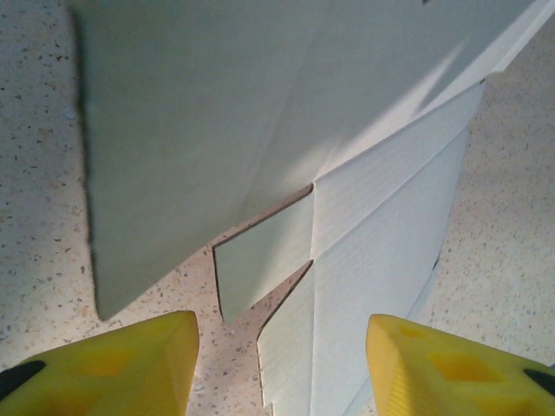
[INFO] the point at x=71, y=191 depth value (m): 0.199
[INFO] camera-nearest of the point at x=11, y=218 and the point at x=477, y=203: point at x=11, y=218
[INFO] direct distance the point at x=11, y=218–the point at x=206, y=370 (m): 0.150
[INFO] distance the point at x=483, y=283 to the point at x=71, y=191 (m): 0.369
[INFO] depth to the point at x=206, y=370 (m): 0.226
